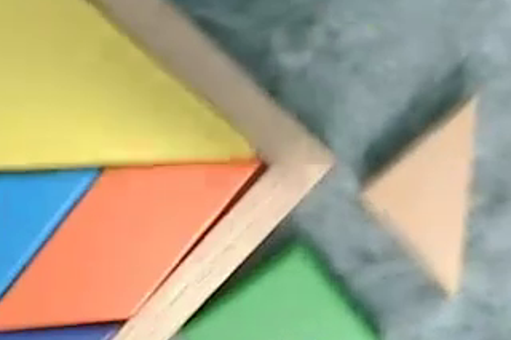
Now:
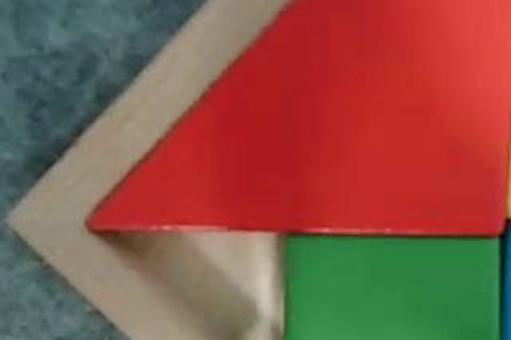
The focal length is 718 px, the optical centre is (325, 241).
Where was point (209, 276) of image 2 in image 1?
out of view
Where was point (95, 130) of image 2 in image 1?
out of view
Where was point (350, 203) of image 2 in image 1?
out of view
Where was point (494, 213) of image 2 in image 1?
out of view
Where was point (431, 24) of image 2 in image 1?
out of view
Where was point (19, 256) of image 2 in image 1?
out of view
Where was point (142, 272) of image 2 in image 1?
out of view
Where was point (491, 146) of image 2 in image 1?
out of view
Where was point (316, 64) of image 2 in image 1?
out of view
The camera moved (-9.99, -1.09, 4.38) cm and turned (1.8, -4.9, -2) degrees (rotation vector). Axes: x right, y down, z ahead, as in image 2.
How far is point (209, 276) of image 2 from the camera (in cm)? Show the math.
In image 1: out of view, so can't triangulate
Depth: about 13.0 cm
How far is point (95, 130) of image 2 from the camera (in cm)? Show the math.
In image 1: out of view, so can't triangulate
Depth: about 11.8 cm
